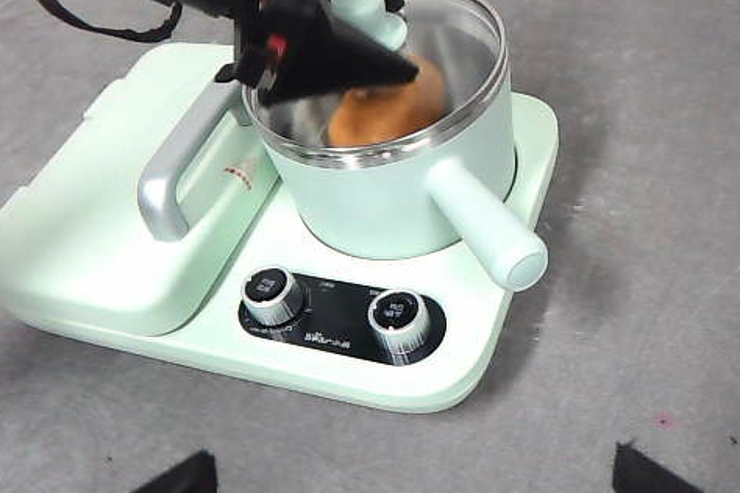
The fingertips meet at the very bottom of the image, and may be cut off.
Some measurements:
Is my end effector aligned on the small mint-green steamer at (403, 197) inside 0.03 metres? Yes
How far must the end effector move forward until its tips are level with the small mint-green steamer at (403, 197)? The small mint-green steamer at (403, 197) is 284 millimetres ahead.
